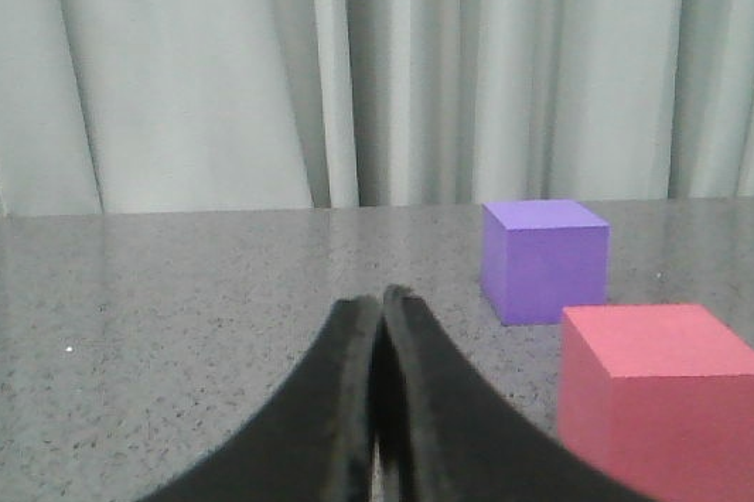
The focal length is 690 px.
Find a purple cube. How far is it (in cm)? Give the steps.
Pixel: (543, 245)
Endpoints: (543, 201), (547, 323)
Size in the image = sqrt((547 - 543)^2 + (323 - 201)^2) = 122 px
Real size ≈ 7.8 cm
Distance = focal length * real size / size in the image = 690 * 7.8 / 122 = 44.1 cm
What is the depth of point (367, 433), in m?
0.087
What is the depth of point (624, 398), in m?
0.241
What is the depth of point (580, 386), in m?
0.275
